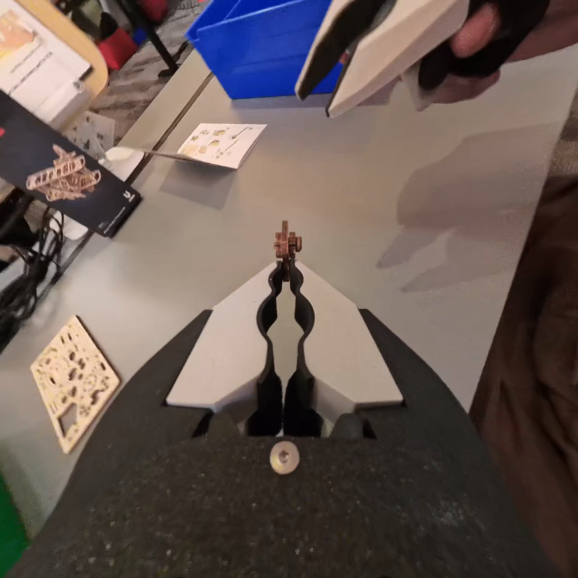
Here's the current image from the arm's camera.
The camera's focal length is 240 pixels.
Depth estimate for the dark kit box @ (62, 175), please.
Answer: 35.0 cm
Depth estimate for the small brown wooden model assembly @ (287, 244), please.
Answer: 13.5 cm
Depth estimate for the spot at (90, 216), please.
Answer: 37.9 cm
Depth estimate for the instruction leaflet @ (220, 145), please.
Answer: 39.1 cm
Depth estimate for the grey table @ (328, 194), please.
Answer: 27.7 cm
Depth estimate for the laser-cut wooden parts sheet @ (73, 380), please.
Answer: 30.0 cm
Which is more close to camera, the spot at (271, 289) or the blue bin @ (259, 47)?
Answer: The spot at (271, 289)
